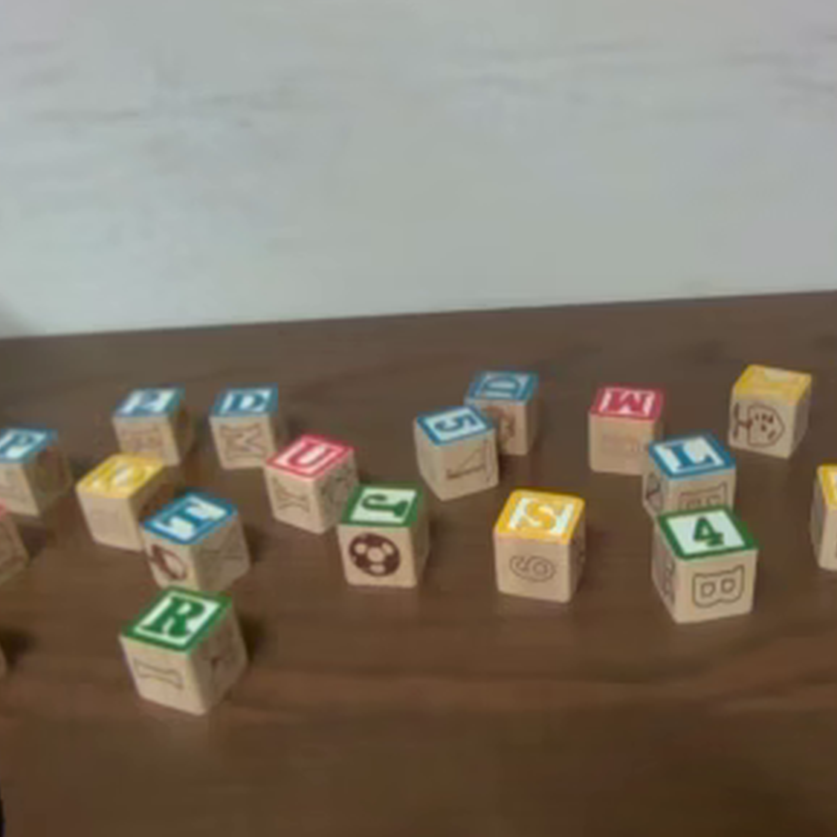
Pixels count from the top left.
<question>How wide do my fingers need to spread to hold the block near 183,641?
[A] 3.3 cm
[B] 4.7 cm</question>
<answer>B</answer>
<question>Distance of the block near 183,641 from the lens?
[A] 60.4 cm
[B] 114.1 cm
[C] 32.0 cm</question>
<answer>C</answer>
